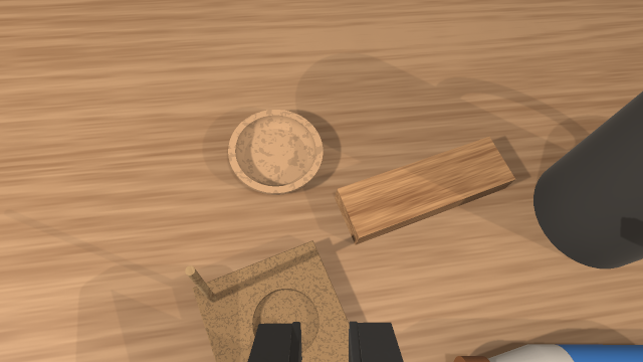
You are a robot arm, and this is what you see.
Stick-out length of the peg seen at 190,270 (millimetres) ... 69 millimeters
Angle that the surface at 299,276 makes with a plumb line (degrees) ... 90 degrees
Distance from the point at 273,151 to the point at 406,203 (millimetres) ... 94 millimeters
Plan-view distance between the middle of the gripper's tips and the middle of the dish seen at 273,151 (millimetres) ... 132 millimeters
